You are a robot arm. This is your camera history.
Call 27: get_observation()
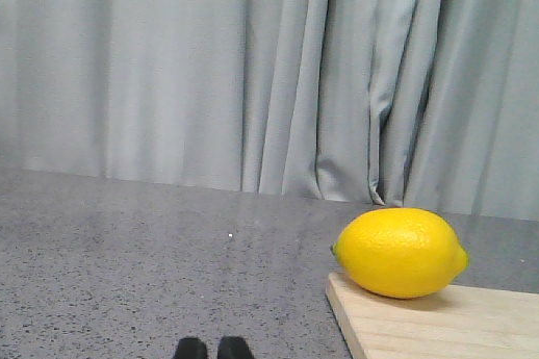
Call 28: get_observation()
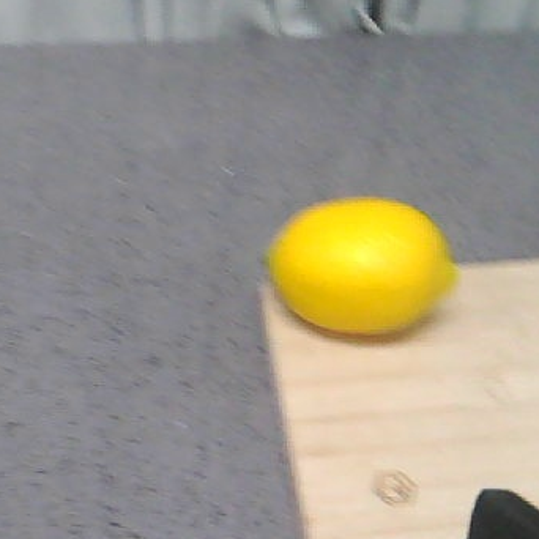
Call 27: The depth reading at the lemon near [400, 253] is 35 cm.
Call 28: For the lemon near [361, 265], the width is 9 cm.
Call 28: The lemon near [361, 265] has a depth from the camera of 35 cm.
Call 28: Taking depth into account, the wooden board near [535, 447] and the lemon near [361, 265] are 11 cm apart.
